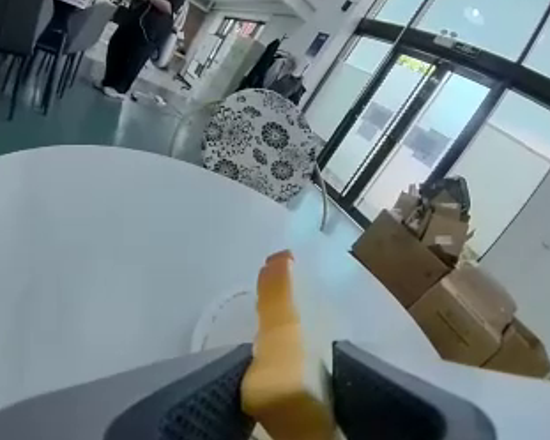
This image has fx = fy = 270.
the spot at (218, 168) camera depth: 0.8 metres
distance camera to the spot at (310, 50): 3.8 metres
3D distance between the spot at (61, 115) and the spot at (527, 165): 4.1 metres
